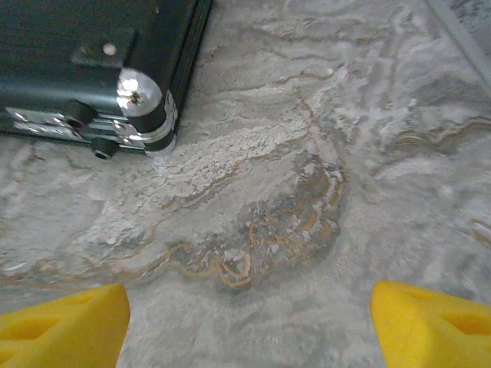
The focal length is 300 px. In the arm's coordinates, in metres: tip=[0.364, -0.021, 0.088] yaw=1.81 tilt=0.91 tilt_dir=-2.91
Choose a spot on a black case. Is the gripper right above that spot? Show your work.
Black case: at (96, 72)
Going straight down, the gripper lands at: (248, 312)
Error right in the picture ≈ -0.070 m
Error up in the picture ≈ 0.100 m
Picture right, in the arm's axes = (cos(yaw), sin(yaw)) = (cos(1.81), sin(1.81)) = (-0.237, 0.972)
Picture up, in the arm's axes = (-sin(yaw), cos(yaw)) = (-0.972, -0.237)
Move = error right × picture right + error up × picture up = -0.070 × (-0.237, 0.972) + 0.100 × (-0.972, -0.237) = (-0.081, -0.092) m
Target = tip + move = (0.364, -0.021) + (-0.081, -0.092) = (0.283, -0.113) m
Distance to move = √((-0.081)² + (-0.092)²) = 0.123 m
Lined up (within 0.02 m)? 0.123 ≥ 0.02, so no
